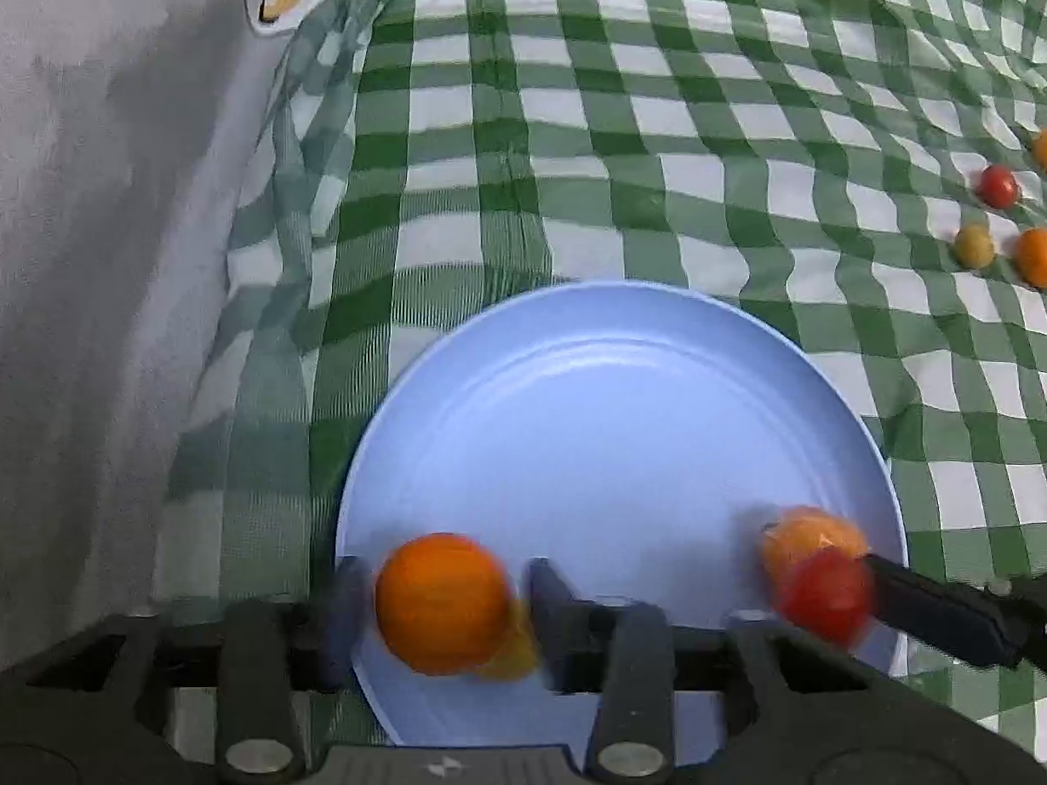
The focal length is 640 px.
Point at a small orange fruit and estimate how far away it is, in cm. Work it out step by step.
Pixel: (445, 597)
Edges: (375, 604), (509, 604)
Apparent size = 509 - 375 = 134 px
Real size: about 3.0 cm
Distance from the camera = focal length * real size / apparent size = 640 * 3.0 / 134 = 14.3 cm
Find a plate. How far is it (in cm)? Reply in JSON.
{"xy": [625, 432], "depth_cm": 22.0}
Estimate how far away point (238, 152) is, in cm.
28.7
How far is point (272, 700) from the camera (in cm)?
7.0
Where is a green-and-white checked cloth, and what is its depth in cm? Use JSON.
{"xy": [733, 75], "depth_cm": 31.5}
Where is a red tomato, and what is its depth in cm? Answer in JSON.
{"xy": [823, 593], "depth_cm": 13.8}
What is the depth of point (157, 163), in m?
0.236
